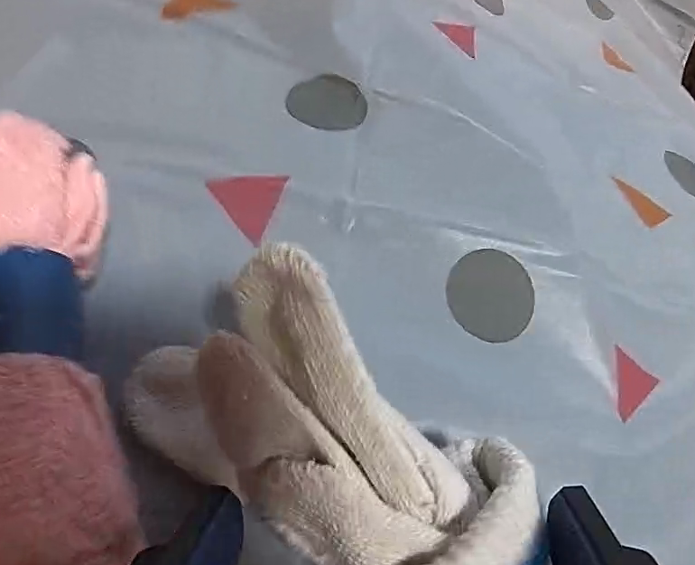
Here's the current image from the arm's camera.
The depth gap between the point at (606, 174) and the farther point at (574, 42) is 2.4 in.
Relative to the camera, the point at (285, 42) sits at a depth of 8.5 in.
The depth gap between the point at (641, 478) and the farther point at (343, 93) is 1.8 in.
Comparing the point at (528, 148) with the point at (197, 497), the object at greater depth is the point at (528, 148).
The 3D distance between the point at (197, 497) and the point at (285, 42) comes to 6.9 in.
